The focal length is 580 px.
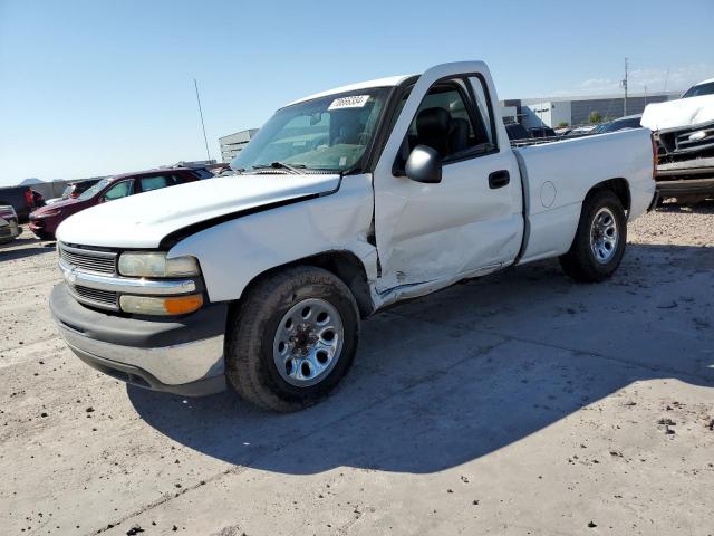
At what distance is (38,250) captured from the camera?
13.6 meters

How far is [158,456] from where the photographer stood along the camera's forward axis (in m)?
3.27

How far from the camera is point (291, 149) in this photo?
4434 millimetres

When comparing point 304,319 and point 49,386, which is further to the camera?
point 49,386

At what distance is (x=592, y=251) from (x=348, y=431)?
3529mm

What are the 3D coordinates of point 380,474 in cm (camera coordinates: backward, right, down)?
(-288, 12, 103)

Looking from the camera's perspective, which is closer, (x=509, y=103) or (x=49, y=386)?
(x=49, y=386)

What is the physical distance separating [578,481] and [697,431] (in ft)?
2.74

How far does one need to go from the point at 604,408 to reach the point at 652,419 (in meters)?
0.25

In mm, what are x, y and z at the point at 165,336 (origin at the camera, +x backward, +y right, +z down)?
(-3057, -1017, 365)

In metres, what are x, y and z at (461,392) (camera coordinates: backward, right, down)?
(-3.68, 0.67, 0.80)

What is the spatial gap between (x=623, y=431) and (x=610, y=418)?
148 mm

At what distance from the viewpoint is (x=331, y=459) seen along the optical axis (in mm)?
3059

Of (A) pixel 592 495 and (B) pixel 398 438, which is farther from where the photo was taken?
(B) pixel 398 438

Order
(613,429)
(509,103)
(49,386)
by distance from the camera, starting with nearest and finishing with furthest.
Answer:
(613,429) < (49,386) < (509,103)

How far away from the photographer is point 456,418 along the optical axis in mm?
3359

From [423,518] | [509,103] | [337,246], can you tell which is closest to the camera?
[423,518]

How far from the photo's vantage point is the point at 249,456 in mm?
3168

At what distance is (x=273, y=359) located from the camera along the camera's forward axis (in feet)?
11.2

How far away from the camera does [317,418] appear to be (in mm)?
3520

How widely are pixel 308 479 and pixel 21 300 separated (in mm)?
6384

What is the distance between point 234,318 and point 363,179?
1.24 m

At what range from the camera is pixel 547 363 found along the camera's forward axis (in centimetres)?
400
